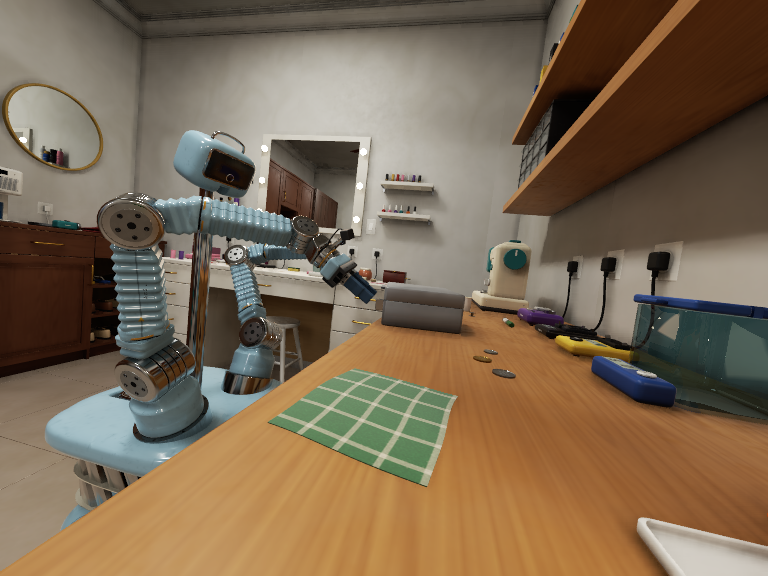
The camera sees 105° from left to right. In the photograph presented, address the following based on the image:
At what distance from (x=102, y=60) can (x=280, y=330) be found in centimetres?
294.8

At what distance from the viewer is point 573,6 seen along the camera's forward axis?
4.848 ft

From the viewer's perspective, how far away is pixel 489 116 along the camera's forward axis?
206.7 centimetres

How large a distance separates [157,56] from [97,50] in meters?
0.412

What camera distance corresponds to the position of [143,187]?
2.671 m

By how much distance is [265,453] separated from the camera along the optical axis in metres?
0.179

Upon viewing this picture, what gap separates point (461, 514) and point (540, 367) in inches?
13.57

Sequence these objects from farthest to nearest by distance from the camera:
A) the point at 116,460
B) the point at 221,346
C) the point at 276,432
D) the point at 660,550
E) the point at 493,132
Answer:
the point at 221,346
the point at 493,132
the point at 116,460
the point at 276,432
the point at 660,550

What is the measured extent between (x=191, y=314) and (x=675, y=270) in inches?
47.51

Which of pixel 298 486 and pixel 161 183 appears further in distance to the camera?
pixel 161 183

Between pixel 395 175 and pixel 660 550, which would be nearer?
pixel 660 550

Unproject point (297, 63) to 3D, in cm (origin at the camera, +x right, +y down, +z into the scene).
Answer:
(-67.9, -176.2, 233.1)

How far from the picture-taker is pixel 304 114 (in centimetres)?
233.7

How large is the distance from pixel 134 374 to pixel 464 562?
76.2 centimetres

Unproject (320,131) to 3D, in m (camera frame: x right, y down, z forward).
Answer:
(-0.495, -1.221, 2.317)

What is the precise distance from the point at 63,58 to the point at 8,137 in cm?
71.5

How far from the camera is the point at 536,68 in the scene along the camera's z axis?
1.995m

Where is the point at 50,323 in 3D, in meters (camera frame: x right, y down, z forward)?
(-2.154, 0.229, 1.918)

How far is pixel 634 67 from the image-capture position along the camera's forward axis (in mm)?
448

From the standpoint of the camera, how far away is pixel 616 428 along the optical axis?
26.6 cm

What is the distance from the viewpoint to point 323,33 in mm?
2279

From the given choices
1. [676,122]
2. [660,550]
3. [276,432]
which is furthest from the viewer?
[676,122]

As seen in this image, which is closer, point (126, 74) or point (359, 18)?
point (359, 18)
